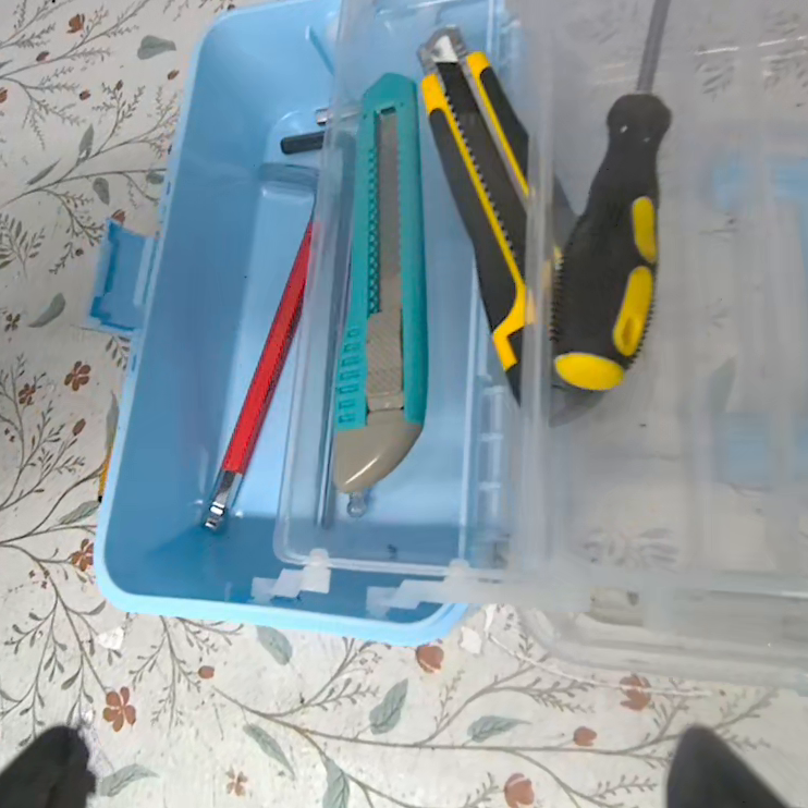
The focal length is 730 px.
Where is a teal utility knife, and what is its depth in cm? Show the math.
Position in the image: (383, 356)
Endpoints: (377, 481), (393, 74)
Apparent span = √((393 − 377)² + (481 − 74)²) = 407 px
Actual span ≈ 15.5 cm
Depth = focal length × actual span ÷ apparent span = 730 × 15.5 ÷ 407 = 27.8 cm
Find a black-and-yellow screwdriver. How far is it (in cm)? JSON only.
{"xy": [608, 256], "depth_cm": 19.5}
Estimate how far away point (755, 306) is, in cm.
30.4
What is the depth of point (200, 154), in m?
0.36
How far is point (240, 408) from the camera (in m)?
0.37
